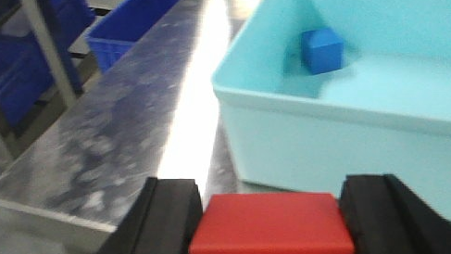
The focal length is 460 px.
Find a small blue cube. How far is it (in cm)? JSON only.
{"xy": [320, 44], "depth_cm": 47.1}
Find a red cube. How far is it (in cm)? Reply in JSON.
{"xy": [269, 252], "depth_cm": 9.2}
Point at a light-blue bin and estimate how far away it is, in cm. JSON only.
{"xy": [444, 99], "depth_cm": 44.0}
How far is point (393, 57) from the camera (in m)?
0.503
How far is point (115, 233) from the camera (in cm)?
9.1
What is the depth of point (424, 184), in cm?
31.1
